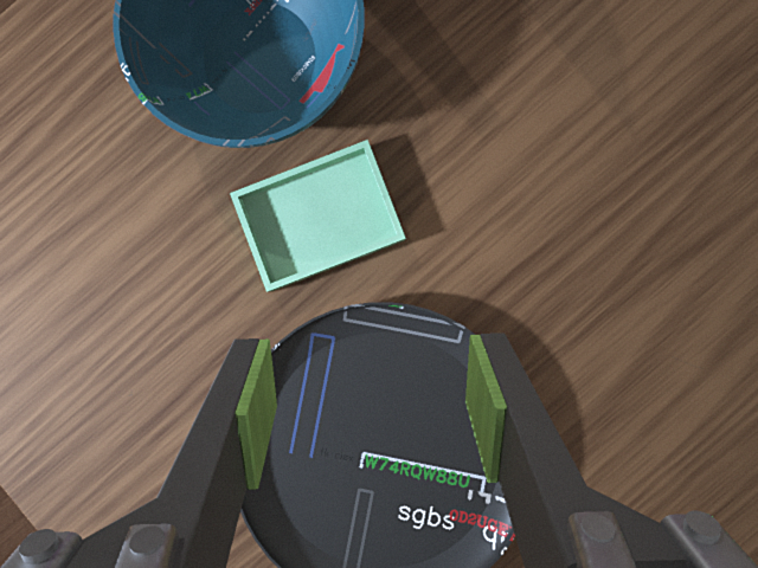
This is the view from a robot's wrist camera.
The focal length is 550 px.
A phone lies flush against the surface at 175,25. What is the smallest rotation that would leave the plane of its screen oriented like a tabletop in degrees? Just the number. 48
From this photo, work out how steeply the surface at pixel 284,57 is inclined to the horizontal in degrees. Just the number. 0
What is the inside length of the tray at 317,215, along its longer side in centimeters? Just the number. 6.7
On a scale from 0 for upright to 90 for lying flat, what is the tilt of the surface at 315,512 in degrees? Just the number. 90
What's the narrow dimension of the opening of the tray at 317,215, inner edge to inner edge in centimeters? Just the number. 4.6
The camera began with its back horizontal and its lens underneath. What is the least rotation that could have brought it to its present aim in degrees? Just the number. 2
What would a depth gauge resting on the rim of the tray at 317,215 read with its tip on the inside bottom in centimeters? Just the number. 0.8
